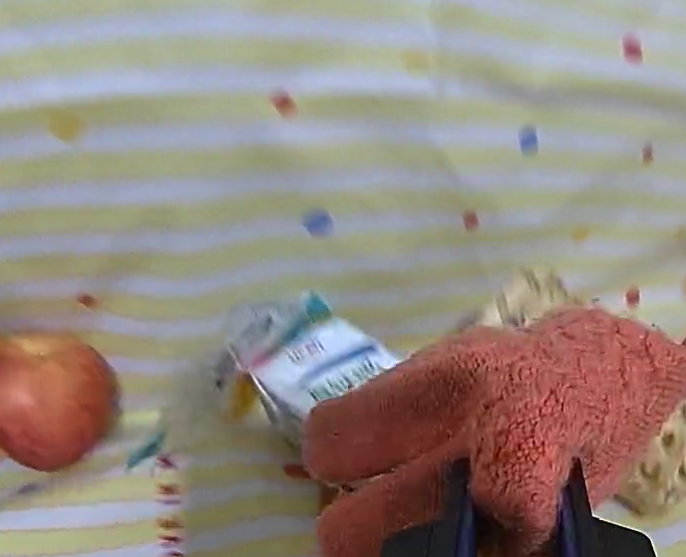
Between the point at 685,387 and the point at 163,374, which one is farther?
the point at 163,374

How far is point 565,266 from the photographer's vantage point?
16.48 inches

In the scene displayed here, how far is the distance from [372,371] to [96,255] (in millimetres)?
162

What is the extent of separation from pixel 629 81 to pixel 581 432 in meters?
0.324

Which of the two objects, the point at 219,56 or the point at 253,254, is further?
the point at 253,254

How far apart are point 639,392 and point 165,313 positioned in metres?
0.276

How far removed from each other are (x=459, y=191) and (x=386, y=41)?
0.334 ft

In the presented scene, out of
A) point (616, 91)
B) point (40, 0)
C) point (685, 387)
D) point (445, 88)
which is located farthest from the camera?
point (616, 91)

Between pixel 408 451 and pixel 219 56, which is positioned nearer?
pixel 408 451

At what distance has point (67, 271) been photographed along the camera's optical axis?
316 millimetres

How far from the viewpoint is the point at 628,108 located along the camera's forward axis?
363 millimetres

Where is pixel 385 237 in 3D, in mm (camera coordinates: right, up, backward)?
(24, 24, -357)

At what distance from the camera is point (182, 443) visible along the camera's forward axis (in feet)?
1.075

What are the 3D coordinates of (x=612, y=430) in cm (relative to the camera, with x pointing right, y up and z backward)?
(5.4, -3.1, -11.3)

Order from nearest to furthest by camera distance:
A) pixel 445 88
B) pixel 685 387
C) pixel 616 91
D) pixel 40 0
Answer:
pixel 685 387
pixel 40 0
pixel 445 88
pixel 616 91

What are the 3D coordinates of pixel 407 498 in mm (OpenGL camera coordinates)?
(12, -46, -123)

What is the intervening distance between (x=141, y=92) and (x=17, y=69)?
0.070 metres

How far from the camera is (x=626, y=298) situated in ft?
1.491

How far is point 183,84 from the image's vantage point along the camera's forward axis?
0.937ft

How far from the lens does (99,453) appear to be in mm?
321

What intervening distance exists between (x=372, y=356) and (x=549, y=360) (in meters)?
0.210

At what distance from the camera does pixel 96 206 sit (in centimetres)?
30.1

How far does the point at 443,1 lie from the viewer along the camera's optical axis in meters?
0.308
